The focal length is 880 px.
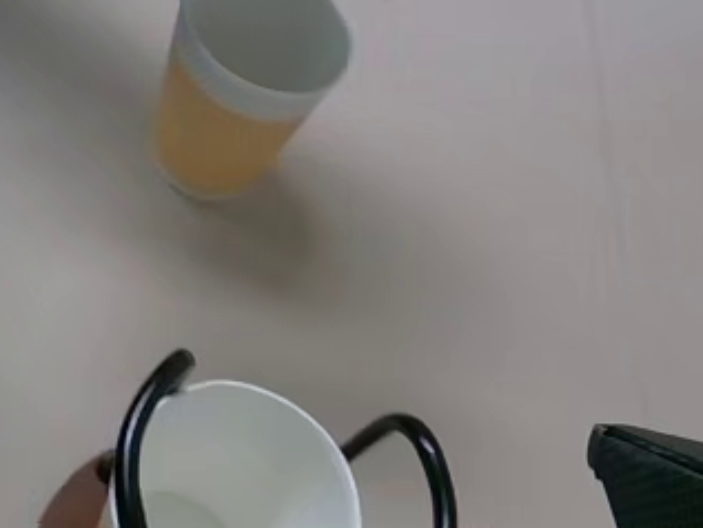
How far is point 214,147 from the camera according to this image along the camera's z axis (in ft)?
1.174

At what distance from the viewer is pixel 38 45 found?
1.299 ft

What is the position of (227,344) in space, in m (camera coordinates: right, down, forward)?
(-0.051, 0.033, 0.358)

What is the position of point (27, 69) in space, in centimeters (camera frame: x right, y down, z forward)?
(-14.6, -8.8, 38.6)

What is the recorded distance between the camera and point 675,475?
91mm

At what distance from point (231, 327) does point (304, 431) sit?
12.5 cm

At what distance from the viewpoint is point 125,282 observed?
35.3cm

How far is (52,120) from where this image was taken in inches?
14.88

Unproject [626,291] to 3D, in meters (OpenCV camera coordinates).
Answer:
(0.139, 0.016, 0.480)

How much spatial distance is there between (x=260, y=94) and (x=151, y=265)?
0.288 ft

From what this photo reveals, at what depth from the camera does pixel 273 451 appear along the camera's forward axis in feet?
0.844

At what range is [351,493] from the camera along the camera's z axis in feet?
0.776

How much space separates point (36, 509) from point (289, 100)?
0.174 meters

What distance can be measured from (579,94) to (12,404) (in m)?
0.382

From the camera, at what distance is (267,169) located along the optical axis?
0.414 meters

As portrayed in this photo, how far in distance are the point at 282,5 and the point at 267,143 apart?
54 millimetres

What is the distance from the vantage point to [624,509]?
10.2 centimetres

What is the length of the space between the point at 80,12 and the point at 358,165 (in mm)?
152

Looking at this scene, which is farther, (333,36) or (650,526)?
(333,36)
